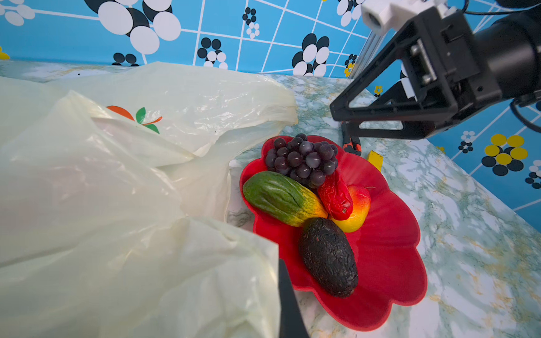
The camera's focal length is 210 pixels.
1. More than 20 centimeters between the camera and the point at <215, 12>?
yep
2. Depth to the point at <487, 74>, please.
13.2 centimeters
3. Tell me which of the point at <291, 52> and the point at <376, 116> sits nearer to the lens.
the point at <376, 116>
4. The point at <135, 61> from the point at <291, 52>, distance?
42.1 centimeters
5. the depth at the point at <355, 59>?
77.0 centimeters
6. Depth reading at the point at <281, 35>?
57.3 centimeters
